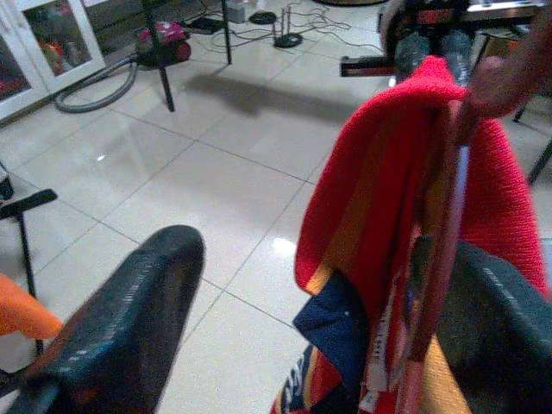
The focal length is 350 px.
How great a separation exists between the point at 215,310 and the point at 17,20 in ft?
4.476

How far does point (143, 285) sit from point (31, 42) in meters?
1.797

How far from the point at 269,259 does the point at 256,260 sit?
39 millimetres

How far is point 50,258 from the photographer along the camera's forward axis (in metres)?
1.047

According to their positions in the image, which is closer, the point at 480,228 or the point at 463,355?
the point at 463,355

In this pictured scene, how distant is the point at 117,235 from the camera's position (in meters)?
1.100

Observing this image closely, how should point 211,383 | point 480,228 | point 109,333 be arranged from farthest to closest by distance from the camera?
point 211,383, point 480,228, point 109,333

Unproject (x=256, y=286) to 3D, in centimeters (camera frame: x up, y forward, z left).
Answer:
(-22.6, 99.3, 6.2)

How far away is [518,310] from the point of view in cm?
6.3

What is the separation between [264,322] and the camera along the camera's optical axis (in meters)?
0.931

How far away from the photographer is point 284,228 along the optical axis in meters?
1.115

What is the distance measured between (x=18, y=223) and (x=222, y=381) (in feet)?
2.743

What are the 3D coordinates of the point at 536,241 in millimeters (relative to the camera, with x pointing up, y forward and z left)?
(-10, 99, -73)

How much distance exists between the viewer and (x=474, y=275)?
7.4cm

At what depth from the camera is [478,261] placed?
75 mm

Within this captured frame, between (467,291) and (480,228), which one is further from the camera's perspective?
(480,228)

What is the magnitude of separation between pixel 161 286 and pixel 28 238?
1.274 m

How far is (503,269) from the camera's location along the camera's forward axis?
0.072 m

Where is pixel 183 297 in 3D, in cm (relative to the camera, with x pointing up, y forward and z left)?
(-2.2, 8.6, 2.3)

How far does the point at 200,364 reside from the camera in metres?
0.862

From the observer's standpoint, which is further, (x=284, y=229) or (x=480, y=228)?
(x=284, y=229)

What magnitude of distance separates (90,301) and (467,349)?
7.6cm

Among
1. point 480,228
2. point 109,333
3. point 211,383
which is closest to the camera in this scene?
point 109,333
